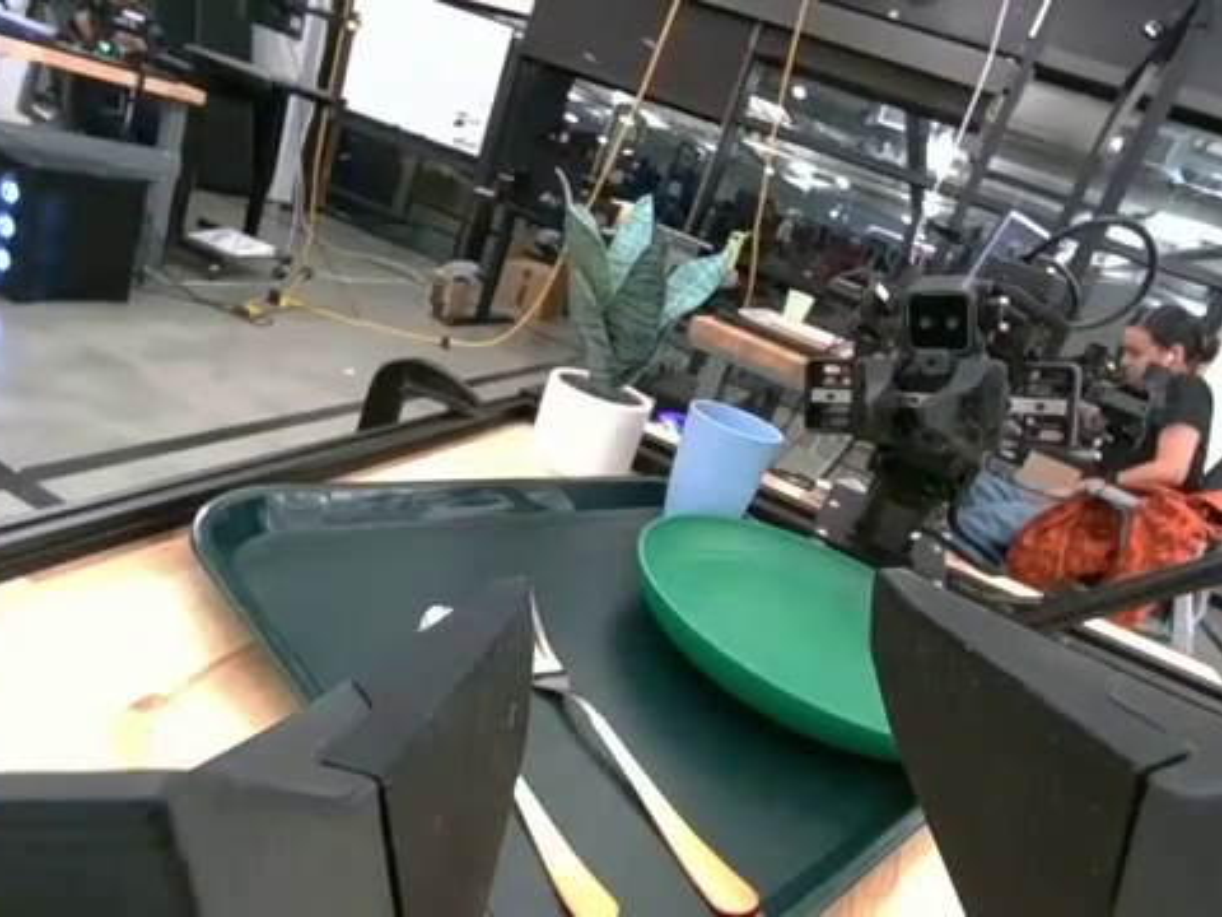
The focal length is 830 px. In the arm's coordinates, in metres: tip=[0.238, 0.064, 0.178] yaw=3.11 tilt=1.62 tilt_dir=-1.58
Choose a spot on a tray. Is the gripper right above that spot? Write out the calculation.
Tray: at (683, 673)
Spot straight below the gripper: below the picture
Offset right in the picture ≈ 0.088 m
Offset up in the picture ≈ 0.318 m
Picture right, in the arm's axes = (cos(yaw), sin(yaw)) = (cos(3.11), sin(3.11)) = (-1.000, 0.032)
Picture up, in the arm's axes = (-sin(yaw), cos(yaw)) = (-0.032, -1.000)
Move = offset right × picture right + offset up × picture up = 0.088 × (-1.000, 0.032) + 0.318 × (-0.032, -1.000) = (-0.098, -0.315) m
New position = tip + move = (0.238, 0.064) + (-0.098, -0.315) = (0.140, -0.251) m
Distance to move = √((-0.098)² + (-0.315)²) = 0.330 m
Lined up (within 0.02 m)? 0.330 ≥ 0.02, so no
